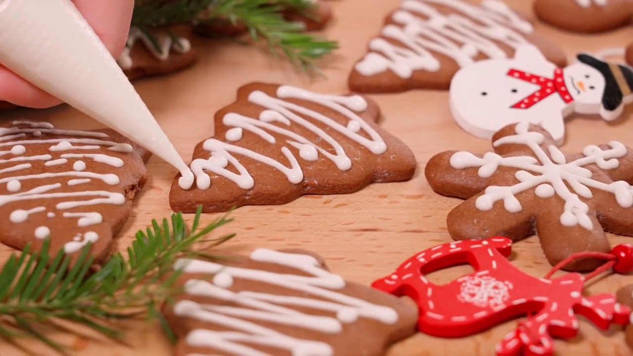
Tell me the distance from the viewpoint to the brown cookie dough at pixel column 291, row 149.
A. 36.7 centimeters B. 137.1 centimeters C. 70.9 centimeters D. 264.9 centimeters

A. 36.7 centimeters

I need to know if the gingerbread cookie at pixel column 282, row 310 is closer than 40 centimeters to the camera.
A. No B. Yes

B. Yes

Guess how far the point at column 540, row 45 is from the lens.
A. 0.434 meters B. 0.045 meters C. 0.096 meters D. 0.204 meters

A. 0.434 meters

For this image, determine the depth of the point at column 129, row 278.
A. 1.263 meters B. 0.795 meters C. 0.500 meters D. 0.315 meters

D. 0.315 meters

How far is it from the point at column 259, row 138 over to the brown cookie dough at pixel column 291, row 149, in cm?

1.4 centimeters.

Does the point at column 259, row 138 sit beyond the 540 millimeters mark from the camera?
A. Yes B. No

B. No

